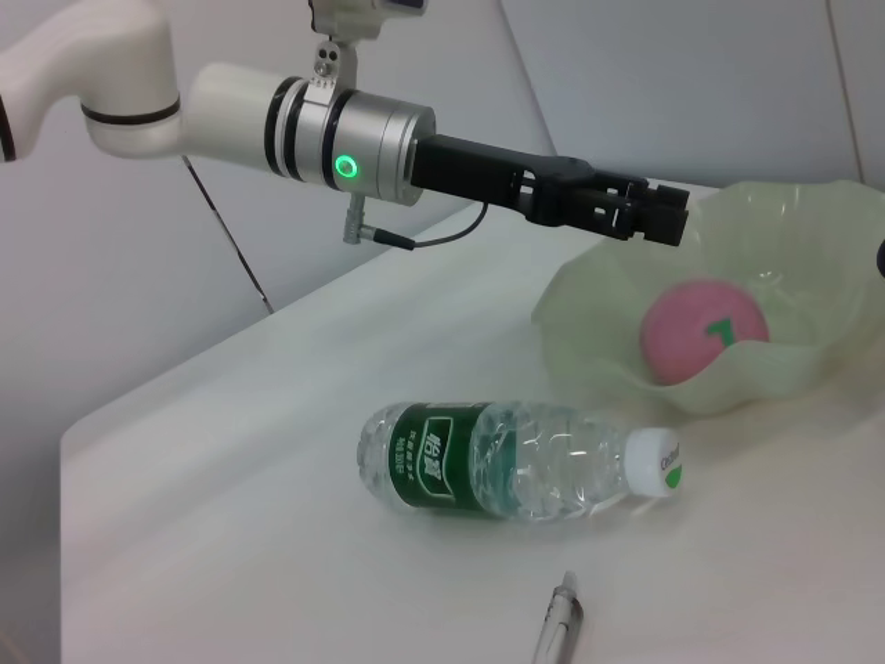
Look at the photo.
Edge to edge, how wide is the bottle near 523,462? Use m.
About 0.059 m
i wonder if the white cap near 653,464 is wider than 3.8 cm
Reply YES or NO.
NO
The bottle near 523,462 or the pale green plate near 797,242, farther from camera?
The pale green plate
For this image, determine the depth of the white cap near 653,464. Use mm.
About 386 mm
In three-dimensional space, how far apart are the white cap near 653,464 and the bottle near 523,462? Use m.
About 0.064 m
